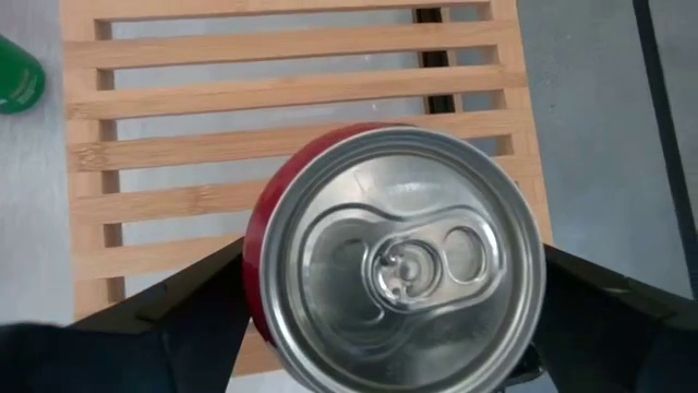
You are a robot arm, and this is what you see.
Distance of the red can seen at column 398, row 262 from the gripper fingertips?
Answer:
It measures 3.3 cm.
